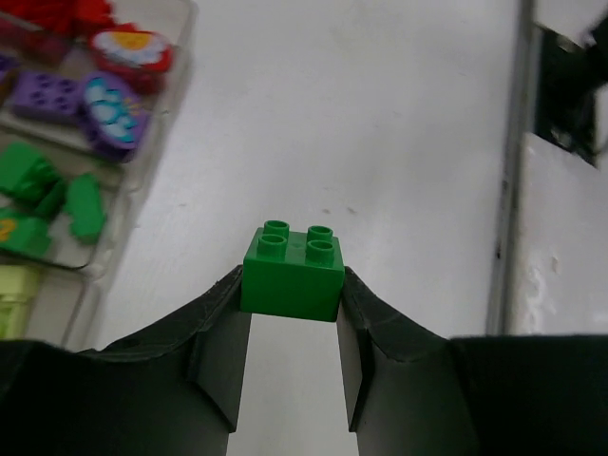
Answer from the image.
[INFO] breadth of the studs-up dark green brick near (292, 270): 3.3 cm
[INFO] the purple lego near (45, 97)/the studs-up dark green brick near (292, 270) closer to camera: the studs-up dark green brick
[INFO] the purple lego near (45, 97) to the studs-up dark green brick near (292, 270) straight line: 28.6 cm
